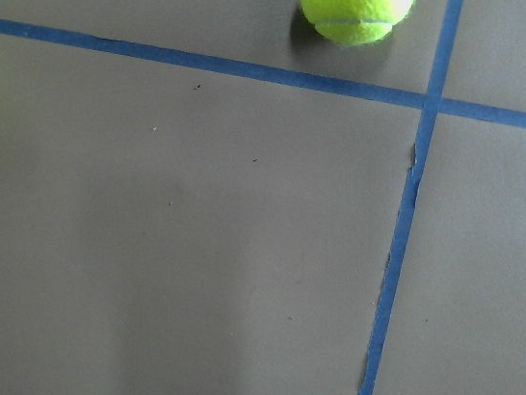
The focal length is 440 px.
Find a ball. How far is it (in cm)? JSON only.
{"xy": [353, 12], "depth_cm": 25.1}
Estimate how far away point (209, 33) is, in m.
0.312
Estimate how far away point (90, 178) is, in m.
0.326
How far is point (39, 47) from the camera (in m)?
0.321
